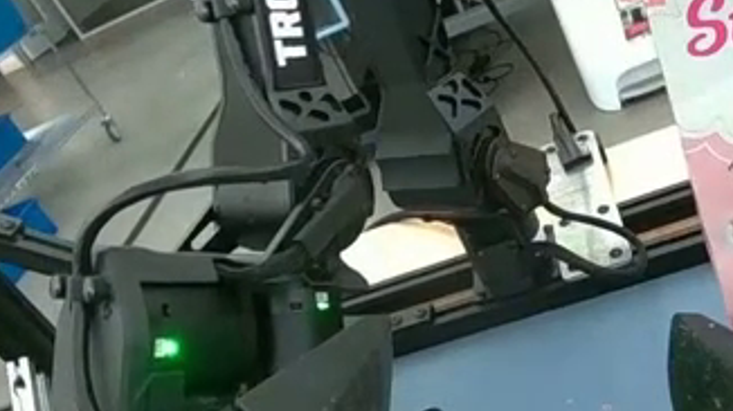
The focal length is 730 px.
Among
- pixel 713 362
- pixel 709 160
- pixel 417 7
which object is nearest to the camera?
pixel 713 362

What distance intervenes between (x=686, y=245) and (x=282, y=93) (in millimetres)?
283

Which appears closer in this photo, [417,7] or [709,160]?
[709,160]

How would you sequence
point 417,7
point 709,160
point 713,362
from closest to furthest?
point 713,362
point 709,160
point 417,7

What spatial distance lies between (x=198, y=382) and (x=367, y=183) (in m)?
0.116

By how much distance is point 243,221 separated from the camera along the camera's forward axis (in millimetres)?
336

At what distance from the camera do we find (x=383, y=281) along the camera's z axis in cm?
57.6

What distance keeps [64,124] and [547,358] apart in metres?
4.577

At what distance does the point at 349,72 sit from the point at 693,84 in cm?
19.8

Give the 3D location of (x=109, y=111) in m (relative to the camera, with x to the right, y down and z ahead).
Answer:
(-1.634, -0.606, 4.921)

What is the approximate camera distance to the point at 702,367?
8.7 cm

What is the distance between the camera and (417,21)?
39.4 cm

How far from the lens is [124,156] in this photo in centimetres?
414.9

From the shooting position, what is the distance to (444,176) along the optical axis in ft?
1.385

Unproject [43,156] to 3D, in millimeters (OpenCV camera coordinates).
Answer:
(-1774, -273, 4289)

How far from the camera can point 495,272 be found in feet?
1.619

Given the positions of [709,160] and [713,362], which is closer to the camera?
[713,362]

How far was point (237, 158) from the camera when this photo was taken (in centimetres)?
35.3

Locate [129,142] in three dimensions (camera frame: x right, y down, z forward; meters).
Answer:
(-1.322, -0.354, 4.312)

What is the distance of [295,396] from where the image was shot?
77mm

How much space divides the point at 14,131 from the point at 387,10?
4282mm

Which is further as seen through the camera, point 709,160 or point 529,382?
point 529,382

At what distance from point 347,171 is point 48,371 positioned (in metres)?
0.353
